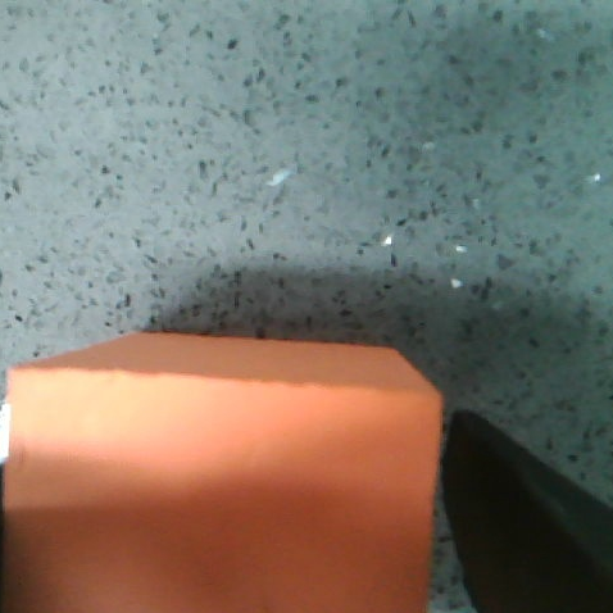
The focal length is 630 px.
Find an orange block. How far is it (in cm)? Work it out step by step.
Position in the image: (218, 476)
Edges: (4, 474), (437, 474)
Span in the image = 437 - 4 = 433 px
Actual span ≈ 5.8 cm
Depth = focal length · actual span / span in the image = 630 · 5.8 / 433 = 8.4 cm
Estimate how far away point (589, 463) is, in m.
0.138
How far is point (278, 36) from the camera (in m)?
0.145
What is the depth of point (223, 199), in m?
0.146
